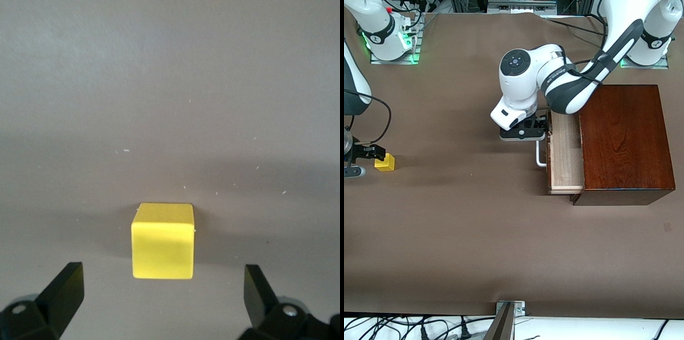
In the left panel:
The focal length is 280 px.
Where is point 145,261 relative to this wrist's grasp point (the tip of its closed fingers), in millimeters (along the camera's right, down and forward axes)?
(-17, 14, 58)

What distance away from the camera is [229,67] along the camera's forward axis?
23.0 cm

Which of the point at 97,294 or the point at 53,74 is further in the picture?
the point at 97,294

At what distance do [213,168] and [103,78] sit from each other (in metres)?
0.125

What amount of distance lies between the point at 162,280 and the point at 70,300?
15.9cm

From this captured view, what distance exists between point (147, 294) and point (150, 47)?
0.784 feet

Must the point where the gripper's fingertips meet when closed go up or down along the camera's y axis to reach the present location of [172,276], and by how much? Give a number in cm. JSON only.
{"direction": "down", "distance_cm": 2.7}

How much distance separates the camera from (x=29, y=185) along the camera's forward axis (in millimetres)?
268

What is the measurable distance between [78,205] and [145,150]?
86 mm

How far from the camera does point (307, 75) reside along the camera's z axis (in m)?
0.226

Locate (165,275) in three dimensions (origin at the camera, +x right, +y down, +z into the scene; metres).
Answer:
(-0.004, 0.086, 0.223)

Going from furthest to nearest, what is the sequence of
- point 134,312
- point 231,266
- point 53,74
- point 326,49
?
point 134,312 > point 231,266 > point 53,74 > point 326,49

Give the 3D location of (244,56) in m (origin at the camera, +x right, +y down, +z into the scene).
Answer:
(0.063, -0.095, 0.227)

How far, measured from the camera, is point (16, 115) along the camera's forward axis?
0.831ft

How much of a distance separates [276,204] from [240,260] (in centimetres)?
6.7

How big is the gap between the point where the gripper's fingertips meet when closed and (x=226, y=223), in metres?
0.113

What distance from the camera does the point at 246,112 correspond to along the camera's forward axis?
0.237m

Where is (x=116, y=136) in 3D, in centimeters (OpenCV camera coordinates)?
(-4.7, -3.0, 25.0)

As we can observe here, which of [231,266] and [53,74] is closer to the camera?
[53,74]

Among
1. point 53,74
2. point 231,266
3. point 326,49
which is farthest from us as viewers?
point 231,266

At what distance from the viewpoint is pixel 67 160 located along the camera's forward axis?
0.259 metres

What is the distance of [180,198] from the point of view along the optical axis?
0.852 ft

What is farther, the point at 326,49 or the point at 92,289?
the point at 92,289

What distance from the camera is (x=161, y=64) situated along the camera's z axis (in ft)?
0.767

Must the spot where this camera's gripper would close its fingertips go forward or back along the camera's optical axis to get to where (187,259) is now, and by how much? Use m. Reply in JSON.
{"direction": "forward", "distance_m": 0.054}

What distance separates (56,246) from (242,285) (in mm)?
192

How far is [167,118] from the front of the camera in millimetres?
244
